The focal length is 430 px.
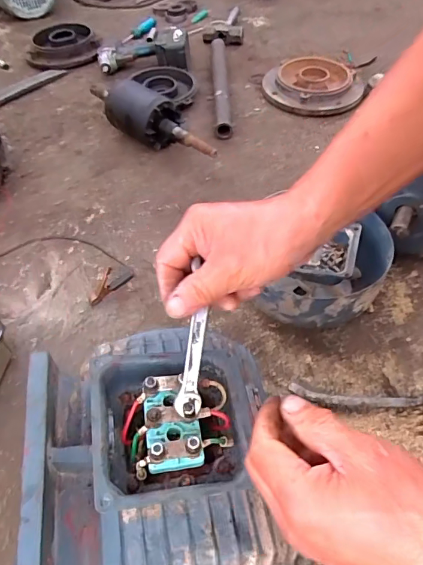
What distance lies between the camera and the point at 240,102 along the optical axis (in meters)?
1.052

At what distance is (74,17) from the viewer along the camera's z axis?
147.2 centimetres

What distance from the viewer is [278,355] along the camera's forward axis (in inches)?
24.17

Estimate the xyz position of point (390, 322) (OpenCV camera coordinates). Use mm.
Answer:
(269, 60, 640)

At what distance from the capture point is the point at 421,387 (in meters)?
0.576

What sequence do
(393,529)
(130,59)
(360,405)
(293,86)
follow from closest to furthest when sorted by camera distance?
(393,529)
(360,405)
(293,86)
(130,59)

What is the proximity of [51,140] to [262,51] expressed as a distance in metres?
0.653

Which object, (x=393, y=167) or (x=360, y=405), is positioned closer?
(x=393, y=167)

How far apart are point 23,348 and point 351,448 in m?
0.540

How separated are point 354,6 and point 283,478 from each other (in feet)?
4.759

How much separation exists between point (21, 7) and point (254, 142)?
3.381 feet

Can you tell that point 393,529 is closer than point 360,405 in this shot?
Yes

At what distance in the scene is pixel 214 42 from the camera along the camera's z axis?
47.27 inches

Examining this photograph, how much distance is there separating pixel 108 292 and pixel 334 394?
36.8 cm

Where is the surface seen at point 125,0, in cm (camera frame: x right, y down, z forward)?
(-29.8, -97.4, 147.6)

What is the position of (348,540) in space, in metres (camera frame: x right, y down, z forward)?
(0.065, 0.123, 0.203)

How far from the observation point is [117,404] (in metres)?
0.350

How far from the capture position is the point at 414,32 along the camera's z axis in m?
1.205

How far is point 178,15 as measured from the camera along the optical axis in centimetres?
135.3

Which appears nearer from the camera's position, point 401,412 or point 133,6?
point 401,412

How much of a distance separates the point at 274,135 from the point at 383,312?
1.641ft

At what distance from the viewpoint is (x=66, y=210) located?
2.718ft

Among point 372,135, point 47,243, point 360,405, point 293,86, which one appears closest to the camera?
point 372,135
